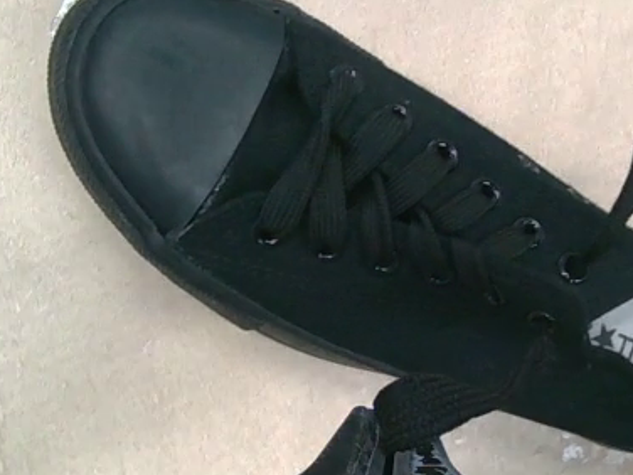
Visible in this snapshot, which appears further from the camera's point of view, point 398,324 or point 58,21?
point 58,21

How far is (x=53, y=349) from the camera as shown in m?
0.23

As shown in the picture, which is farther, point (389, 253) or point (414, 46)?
point (414, 46)

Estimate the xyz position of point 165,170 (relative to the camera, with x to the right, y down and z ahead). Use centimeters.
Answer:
(-3.8, -1.7, 19.9)

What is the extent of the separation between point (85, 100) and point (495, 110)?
13.7 centimetres

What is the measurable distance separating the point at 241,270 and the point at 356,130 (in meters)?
0.05

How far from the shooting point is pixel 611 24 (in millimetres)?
270

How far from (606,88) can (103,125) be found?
181 millimetres

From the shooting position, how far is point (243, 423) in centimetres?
23.6

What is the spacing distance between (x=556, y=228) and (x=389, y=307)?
0.173ft

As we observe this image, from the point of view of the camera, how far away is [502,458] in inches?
9.95

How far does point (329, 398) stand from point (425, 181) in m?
0.09

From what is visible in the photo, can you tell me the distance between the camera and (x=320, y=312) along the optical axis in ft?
0.69

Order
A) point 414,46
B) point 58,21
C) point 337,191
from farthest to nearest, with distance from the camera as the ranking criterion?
point 414,46, point 58,21, point 337,191

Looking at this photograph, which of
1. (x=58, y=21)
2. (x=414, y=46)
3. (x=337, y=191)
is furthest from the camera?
(x=414, y=46)

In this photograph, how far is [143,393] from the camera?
231 millimetres

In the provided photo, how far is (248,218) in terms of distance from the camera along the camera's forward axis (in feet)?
0.66

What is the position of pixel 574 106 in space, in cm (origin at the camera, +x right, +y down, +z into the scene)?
(9.7, -4.9, 26.5)

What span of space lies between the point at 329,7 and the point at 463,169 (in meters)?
0.08

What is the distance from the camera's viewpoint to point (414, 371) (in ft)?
0.71

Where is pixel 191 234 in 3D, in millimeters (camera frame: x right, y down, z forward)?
(-33, 0, 202)

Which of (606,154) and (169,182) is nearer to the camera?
(169,182)

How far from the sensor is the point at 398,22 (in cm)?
25.2
